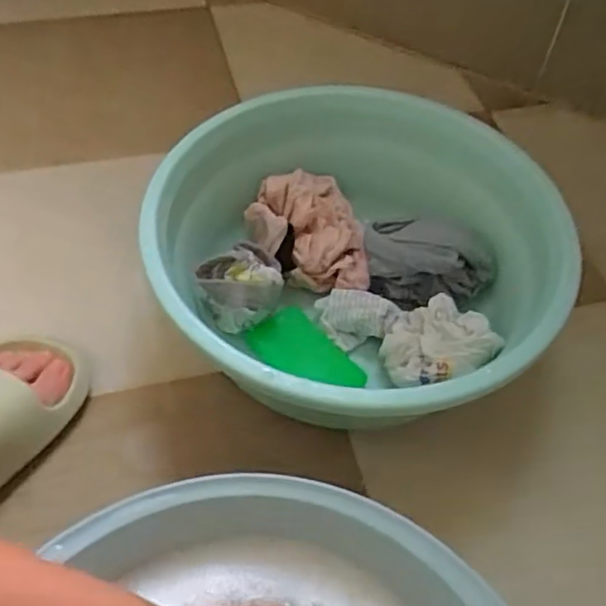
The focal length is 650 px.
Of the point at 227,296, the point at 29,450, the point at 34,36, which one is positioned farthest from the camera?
the point at 34,36

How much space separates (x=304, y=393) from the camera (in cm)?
41.2

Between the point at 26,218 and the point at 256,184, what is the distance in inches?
9.51

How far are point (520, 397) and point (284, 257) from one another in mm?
241

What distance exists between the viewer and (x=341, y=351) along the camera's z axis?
570 mm

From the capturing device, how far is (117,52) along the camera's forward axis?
0.82 meters

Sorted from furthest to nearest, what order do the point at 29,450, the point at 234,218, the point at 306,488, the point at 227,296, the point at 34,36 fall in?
1. the point at 34,36
2. the point at 234,218
3. the point at 227,296
4. the point at 29,450
5. the point at 306,488

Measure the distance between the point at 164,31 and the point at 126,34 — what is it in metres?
0.05

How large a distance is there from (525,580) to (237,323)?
0.978ft

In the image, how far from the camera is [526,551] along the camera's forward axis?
48.6 cm

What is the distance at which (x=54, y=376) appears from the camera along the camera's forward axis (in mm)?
524

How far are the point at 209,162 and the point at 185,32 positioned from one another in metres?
0.34

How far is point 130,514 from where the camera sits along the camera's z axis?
0.37m

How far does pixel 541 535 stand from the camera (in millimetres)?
494

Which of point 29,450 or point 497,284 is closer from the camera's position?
point 29,450

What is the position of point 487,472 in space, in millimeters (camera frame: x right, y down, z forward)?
(147, 135, 515)

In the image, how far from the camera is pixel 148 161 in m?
0.70

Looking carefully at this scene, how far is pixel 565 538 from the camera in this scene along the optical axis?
1.619ft

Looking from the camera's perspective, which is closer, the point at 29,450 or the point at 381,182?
the point at 29,450

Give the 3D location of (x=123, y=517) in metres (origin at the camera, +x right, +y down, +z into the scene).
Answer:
(-0.102, 0.122, 0.368)

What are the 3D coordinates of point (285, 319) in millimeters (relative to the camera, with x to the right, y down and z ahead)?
(-16, 15, 581)

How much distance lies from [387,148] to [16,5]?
1011 mm

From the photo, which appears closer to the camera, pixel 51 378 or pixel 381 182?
pixel 51 378
